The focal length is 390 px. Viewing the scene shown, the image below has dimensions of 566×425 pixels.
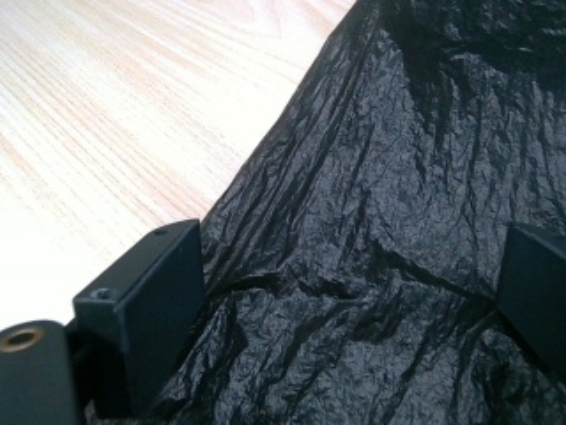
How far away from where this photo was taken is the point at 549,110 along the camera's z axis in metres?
0.126

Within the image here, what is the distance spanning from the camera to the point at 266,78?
0.473ft

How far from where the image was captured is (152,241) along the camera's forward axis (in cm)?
7.7

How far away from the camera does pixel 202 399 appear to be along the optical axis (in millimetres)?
78

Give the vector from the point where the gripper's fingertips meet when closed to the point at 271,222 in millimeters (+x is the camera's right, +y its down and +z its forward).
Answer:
(-21, -6, 2)

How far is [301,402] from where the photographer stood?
0.080 meters

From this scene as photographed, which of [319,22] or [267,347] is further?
[319,22]

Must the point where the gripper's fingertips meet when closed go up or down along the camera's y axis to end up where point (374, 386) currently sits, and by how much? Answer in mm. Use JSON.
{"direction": "down", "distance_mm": 28}

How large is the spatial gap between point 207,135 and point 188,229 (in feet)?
0.194

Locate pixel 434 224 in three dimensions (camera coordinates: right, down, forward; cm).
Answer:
(4.4, 0.3, 10.7)

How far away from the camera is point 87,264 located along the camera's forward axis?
0.112 m

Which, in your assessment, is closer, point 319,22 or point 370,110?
point 370,110

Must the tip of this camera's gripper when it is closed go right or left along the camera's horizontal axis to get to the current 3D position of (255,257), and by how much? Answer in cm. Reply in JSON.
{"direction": "left", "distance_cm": 2.5}

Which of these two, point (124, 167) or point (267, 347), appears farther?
point (124, 167)

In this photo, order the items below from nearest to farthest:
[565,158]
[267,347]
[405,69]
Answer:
[267,347] < [565,158] < [405,69]

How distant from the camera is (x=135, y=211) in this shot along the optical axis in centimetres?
11.9

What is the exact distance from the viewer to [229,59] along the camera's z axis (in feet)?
0.494

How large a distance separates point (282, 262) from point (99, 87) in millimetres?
99

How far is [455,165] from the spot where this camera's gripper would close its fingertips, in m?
0.043

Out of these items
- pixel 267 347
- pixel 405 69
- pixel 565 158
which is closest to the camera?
pixel 267 347

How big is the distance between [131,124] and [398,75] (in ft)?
0.317

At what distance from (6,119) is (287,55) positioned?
103 millimetres

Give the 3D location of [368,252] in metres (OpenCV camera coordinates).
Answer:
(0.024, 0.011, 0.104)

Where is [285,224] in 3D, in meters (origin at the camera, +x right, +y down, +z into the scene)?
(0.001, 0.003, 0.112)

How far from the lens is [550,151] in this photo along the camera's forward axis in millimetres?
116

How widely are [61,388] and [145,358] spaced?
20mm
